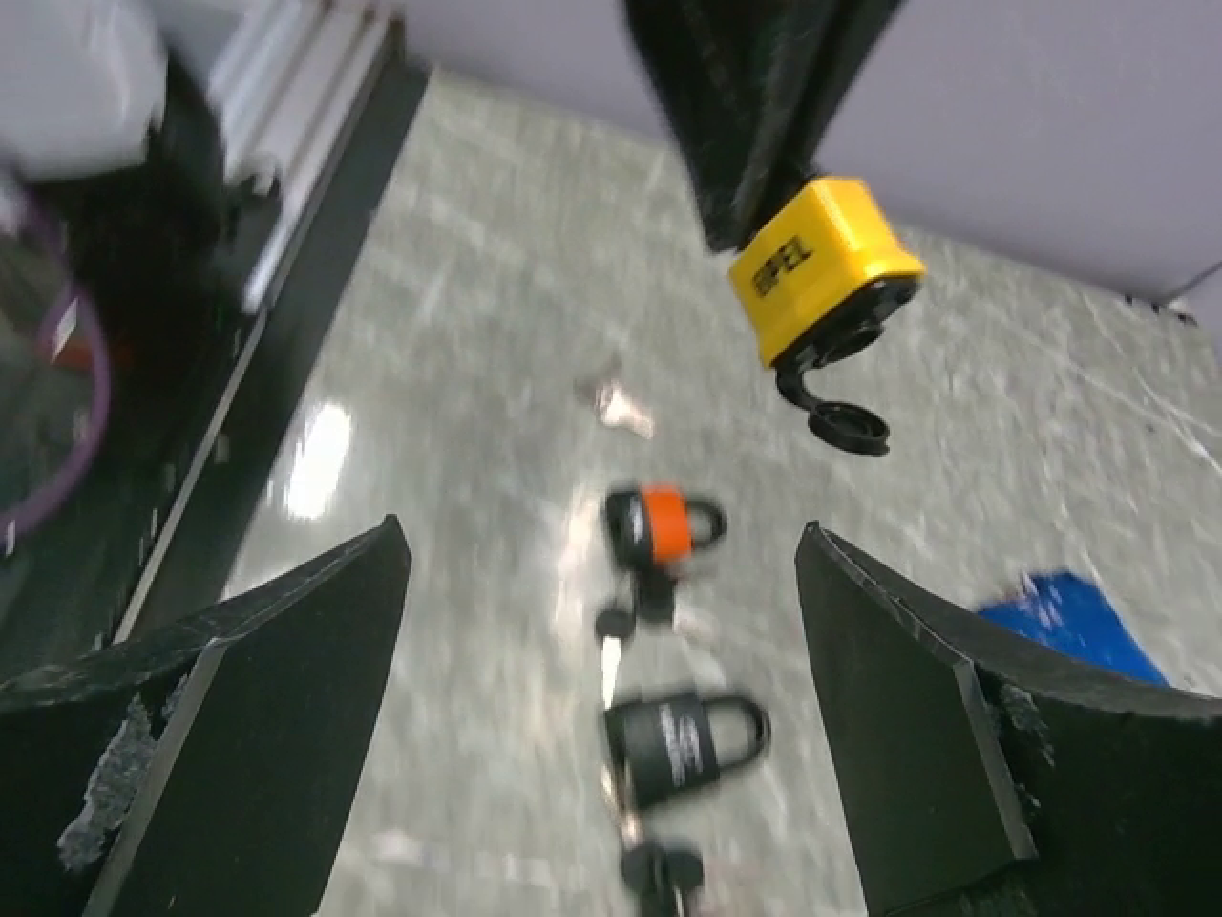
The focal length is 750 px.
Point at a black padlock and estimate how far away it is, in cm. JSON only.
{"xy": [659, 736], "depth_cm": 37.7}
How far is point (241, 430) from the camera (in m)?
0.42
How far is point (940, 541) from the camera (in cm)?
50.3
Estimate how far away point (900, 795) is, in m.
0.09
